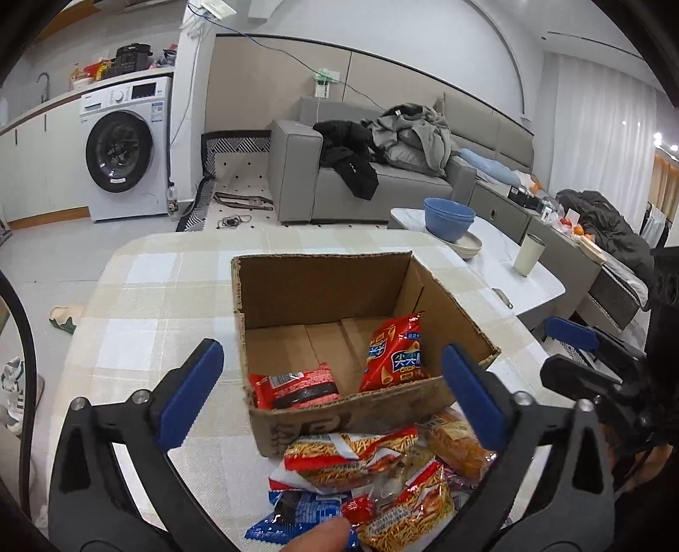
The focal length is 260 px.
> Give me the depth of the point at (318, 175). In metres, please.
Close to 1.474 m.
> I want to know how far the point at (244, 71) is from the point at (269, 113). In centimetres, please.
About 44.0 cm apart.
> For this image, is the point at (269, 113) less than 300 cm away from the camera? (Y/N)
Y
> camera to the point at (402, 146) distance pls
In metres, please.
The point at (402, 146) sits about 2.034 m away.
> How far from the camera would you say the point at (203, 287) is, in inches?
The camera is 16.5 in from the point at (203, 287).
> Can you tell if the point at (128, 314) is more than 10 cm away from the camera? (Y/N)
Y
